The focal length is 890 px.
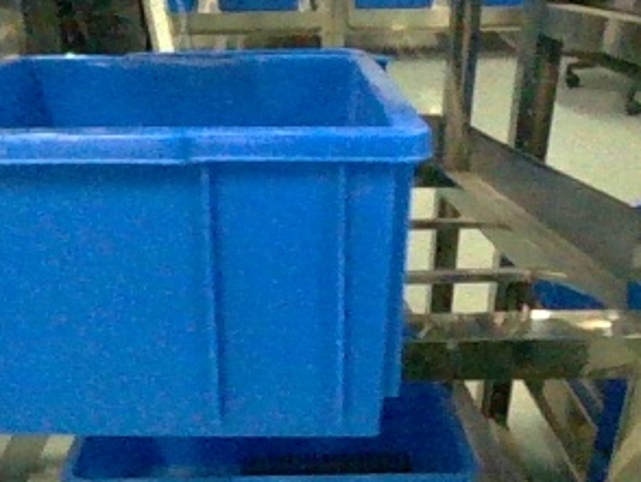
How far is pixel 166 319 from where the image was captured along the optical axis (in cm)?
45.2

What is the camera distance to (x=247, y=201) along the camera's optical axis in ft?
1.417

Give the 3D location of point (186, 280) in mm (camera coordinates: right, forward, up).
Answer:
(-67, 445, -20)

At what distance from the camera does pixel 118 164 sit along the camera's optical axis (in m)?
0.423

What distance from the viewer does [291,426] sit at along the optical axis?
0.477 m

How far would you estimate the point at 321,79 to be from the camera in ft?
2.823

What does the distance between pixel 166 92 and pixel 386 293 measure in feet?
1.576

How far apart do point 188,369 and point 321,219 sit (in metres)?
0.108

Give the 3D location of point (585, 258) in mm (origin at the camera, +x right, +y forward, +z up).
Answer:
(249, 845, -18)

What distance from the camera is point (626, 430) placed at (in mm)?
693

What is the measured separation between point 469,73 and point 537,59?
90 mm

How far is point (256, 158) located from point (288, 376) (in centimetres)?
12.0

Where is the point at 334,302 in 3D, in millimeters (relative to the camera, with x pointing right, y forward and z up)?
(7, 451, -32)

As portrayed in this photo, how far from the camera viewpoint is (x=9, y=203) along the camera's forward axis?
1.412ft

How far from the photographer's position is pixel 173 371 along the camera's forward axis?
1.518 ft

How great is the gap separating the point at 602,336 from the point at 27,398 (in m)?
0.402

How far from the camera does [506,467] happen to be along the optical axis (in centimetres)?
114.2
